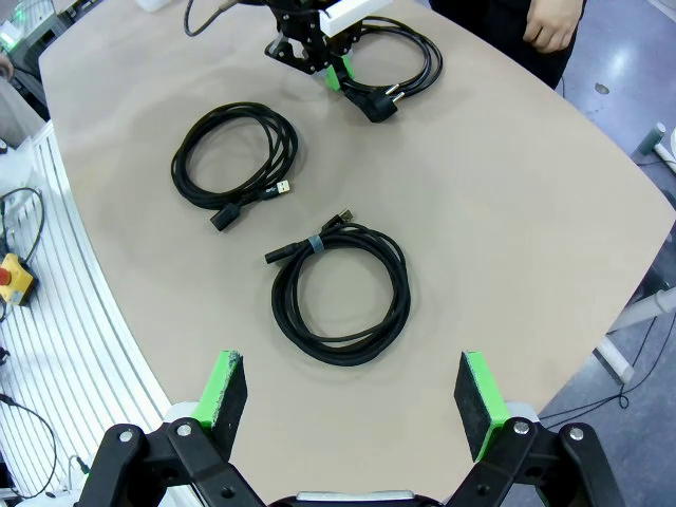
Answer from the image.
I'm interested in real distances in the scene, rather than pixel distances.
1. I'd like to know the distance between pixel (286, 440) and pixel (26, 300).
0.660 m
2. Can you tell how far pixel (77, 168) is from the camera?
0.481 m
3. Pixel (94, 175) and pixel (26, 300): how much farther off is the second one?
0.128 m
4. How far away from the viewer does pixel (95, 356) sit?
0.538 m
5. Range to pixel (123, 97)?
0.515 m
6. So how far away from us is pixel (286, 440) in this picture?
0.330 m
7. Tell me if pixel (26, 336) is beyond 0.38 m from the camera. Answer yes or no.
Yes
